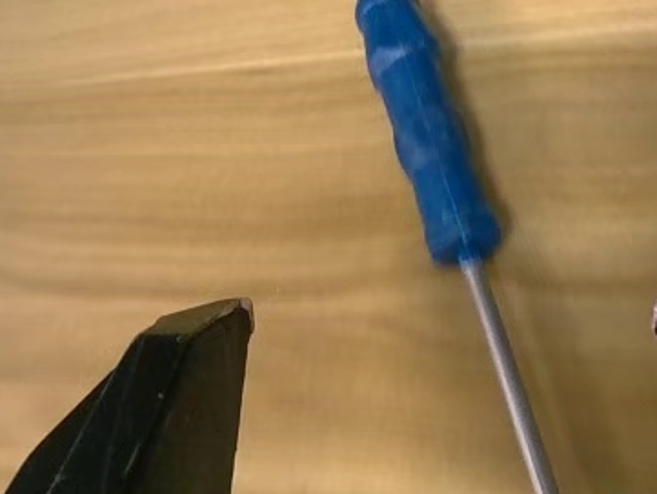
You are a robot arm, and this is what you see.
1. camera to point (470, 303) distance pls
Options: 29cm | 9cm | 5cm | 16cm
16cm
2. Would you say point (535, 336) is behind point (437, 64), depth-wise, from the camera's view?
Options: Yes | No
No
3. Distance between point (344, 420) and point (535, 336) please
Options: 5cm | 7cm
5cm
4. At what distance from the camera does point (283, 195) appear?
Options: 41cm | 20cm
20cm
